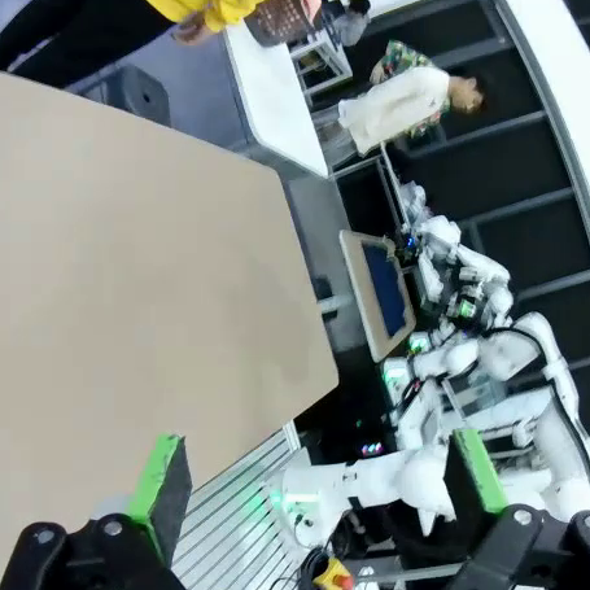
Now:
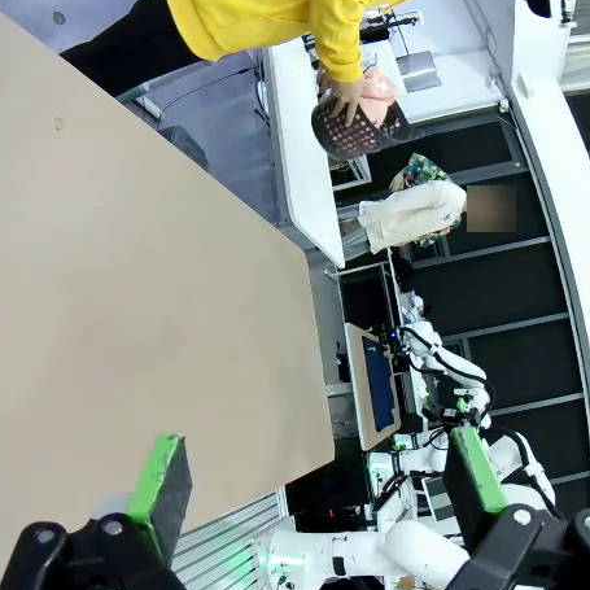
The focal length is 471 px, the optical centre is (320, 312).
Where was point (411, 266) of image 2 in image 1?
[407, 156]
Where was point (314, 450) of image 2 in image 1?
[312, 381]
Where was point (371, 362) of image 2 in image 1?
[375, 268]
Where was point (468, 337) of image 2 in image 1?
[477, 223]
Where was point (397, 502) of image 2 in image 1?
[419, 407]
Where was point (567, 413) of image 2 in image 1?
[584, 290]
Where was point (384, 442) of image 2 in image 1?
[398, 348]
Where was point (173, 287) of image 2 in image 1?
[111, 258]
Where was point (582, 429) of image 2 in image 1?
out of view
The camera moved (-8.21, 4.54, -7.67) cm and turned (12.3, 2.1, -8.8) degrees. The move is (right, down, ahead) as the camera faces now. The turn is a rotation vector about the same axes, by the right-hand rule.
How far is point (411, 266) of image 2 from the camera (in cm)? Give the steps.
Match in image 1: (407, 156)
Lens distortion: too large to triangulate
Depth by eye ≈ 423.5 cm
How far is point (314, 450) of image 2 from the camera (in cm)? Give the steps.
Match in image 1: (312, 381)
Lens distortion: small
Without the rotation = (312, 381) rotated by (-12.3, -2.1, 8.8) degrees = (275, 486)
Parallax in x = 275 - 314 = -39 px
Pixels from centre = 275 - 320 = -45 px
Depth = (focal length * move right - pixels from centre * move ahead) / parallax = (471 * (-8.21) - (-45) * (-7.67)) / (-39) = (-3866.91 - 345.15) / (-39) = -4212.06 / (-39) = 108.0 cm
